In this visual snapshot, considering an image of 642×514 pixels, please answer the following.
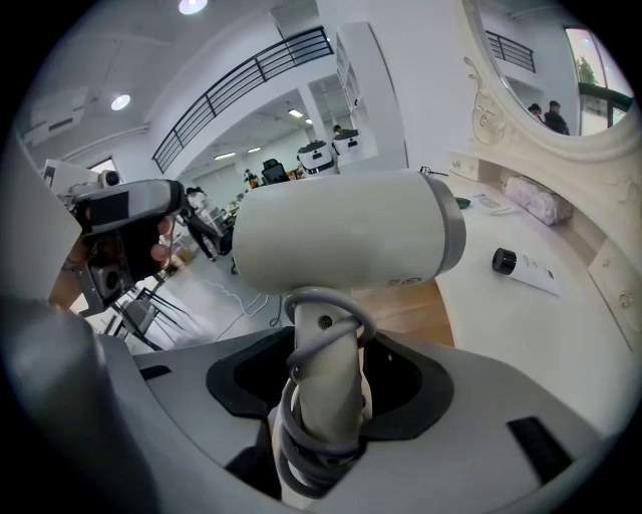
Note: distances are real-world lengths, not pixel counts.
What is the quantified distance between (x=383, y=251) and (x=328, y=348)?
0.06 m

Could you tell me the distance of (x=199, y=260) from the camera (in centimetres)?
306.7

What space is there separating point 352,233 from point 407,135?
4.497 ft

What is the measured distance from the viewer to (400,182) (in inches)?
2.86

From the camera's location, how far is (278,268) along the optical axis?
76 mm

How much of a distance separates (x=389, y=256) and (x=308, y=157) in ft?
9.29

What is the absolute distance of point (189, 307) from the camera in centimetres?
179.3

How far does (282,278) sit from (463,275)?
9.18 inches

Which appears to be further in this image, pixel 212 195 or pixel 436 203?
pixel 212 195

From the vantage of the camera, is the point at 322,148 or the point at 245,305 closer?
the point at 245,305

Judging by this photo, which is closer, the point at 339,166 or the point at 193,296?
the point at 339,166

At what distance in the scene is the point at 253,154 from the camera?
13.350 feet

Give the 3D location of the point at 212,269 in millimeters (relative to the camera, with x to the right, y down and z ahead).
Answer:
(-2065, 260, 2373)

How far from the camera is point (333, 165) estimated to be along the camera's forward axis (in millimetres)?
2402

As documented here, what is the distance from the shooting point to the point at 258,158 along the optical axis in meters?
4.15

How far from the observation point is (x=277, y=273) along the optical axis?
77 millimetres

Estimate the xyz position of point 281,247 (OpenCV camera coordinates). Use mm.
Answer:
(-22, -4, 72)

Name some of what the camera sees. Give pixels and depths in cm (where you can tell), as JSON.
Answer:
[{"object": "hair dryer", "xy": [342, 235], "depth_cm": 7.0}, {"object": "grey cord", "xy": [301, 432]}]
